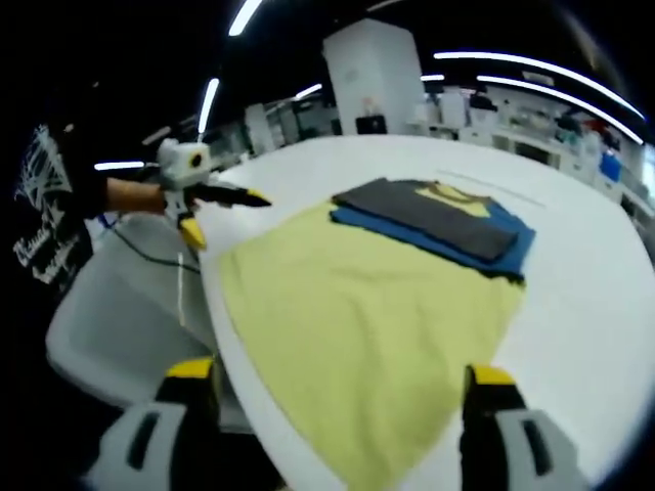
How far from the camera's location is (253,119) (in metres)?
4.211

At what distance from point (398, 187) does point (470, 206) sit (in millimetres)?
146

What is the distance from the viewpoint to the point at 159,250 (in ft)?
0.975

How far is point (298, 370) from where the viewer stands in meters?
0.161

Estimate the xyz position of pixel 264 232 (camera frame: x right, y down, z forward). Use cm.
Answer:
(-12.9, -5.4, 36.9)

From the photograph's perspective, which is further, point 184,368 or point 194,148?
point 194,148

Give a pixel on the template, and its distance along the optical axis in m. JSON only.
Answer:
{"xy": [358, 307], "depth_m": 0.200}

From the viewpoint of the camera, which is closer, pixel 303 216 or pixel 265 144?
pixel 303 216

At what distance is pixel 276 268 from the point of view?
0.903 feet

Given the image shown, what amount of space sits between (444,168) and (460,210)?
0.846 ft

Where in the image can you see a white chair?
(114, 317)

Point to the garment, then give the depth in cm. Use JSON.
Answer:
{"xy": [441, 220], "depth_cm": 27.9}

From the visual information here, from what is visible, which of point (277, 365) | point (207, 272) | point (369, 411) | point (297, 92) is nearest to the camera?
point (369, 411)

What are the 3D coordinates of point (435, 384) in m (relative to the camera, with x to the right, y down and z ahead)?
(0.072, 0.088, 0.126)

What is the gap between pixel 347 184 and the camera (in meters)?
0.468

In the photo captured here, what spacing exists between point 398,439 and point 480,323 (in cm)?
11.6

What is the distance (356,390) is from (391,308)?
3.20 inches

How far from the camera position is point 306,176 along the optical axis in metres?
0.607

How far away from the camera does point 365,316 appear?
0.622ft

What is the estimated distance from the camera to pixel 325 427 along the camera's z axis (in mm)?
120
